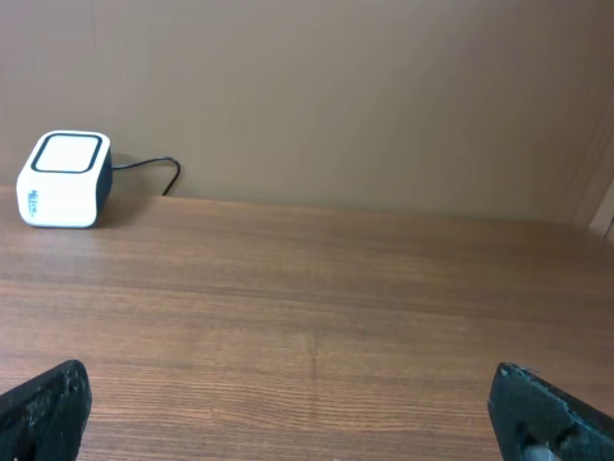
**Question:** How far away does point column 95, row 361 sit from the point where this was shot?
[A] 17 centimeters
[B] 32 centimeters
[C] 9 centimeters
**Answer:** B

**Question:** If I'm looking through this camera, how far away is the plain tan wall located at column 371, row 88?
[A] 58 centimeters
[B] 102 centimeters
**Answer:** A

**Question:** Give me the direct distance from point column 40, row 183 to the plain tan wall located at column 371, row 88.
[A] 44 centimeters
[B] 22 centimeters
**Answer:** A

**Question:** Looking at this photo, what's the depth of point column 40, row 183?
[A] 95 centimeters
[B] 47 centimeters
**Answer:** B

**Question:** Distance, point column 105, row 329 to point column 505, row 156?
[A] 59 centimeters
[B] 14 centimeters
[C] 28 centimeters
**Answer:** A

